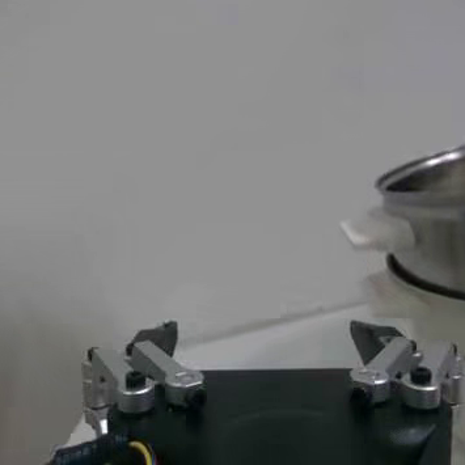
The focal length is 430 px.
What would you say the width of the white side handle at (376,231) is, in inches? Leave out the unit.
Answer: 1.7
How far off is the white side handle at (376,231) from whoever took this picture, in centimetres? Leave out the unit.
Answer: 32.6
